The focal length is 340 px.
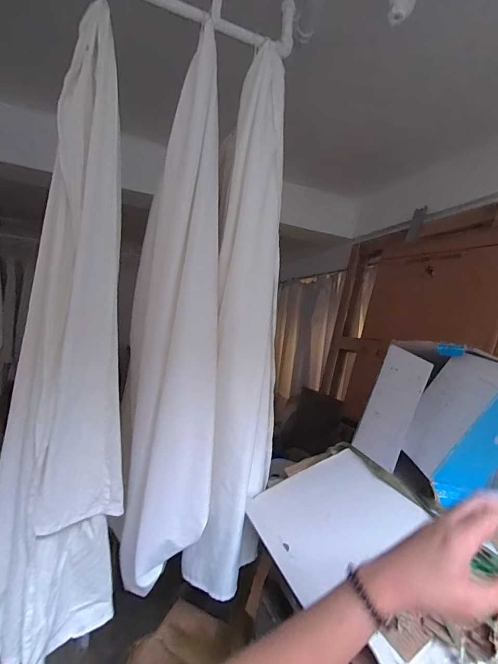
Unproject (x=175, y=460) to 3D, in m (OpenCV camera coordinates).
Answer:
(-0.165, 0.290, 0.776)

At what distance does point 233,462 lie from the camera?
78.0cm

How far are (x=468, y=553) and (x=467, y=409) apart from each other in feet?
1.768

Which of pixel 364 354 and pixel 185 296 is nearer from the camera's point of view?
pixel 185 296

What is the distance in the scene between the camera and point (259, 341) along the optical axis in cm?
81.2

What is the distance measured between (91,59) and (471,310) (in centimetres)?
177.3

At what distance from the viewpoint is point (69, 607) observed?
0.712 metres

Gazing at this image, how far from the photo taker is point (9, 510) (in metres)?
0.656

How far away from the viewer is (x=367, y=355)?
2184mm

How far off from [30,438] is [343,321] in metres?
2.509

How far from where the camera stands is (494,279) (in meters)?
1.612

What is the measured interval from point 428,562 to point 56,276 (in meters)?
0.719

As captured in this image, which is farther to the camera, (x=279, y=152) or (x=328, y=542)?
(x=279, y=152)

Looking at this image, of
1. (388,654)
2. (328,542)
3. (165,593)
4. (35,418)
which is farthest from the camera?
(165,593)

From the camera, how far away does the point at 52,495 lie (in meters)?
0.636

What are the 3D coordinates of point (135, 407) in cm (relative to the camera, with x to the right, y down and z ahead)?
(-27.6, 18.2, 83.7)

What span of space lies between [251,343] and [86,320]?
356 millimetres

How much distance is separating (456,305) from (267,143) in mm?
1424

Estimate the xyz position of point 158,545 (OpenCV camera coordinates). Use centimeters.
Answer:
(-20.0, 47.3, 76.2)

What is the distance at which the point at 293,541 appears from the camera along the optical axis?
2.363 feet

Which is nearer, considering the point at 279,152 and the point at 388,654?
the point at 388,654

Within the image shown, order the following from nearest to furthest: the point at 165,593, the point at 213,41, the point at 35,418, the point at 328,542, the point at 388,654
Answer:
the point at 388,654 → the point at 35,418 → the point at 328,542 → the point at 213,41 → the point at 165,593

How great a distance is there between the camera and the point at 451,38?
1865mm
